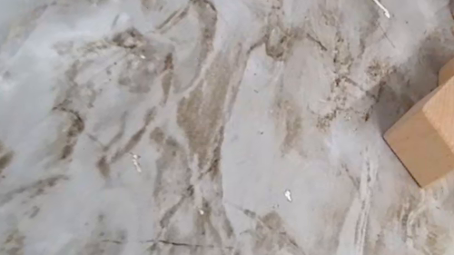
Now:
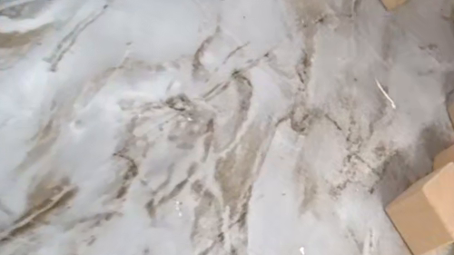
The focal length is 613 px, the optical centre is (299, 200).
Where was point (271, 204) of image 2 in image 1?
[248, 146]
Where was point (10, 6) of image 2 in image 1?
out of view
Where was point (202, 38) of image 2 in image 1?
out of view
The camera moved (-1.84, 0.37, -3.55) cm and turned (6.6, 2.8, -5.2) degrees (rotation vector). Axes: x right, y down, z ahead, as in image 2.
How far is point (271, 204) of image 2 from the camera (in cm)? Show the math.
Match in image 1: (248, 146)
Lens distortion: small
Without the rotation = (248, 146) rotated by (-6.6, -2.8, 5.2) degrees = (220, 211)
Disparity in x = 220 - 271 = -51 px
Pixels from centre = 220 - 299 = -79 px
Depth = (focal length × move right - pixels from centre × move ahead) / disparity = (613 × (-1.84) - (-79) × (-3.55)) / (-51) = (-1127.92 - 280.45) / (-51) = -1408.37 / (-51) = 27.6 cm
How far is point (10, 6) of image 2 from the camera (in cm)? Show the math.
Match in image 1: out of view, so can't triangulate
Estimated depth ≈ 23.9 cm
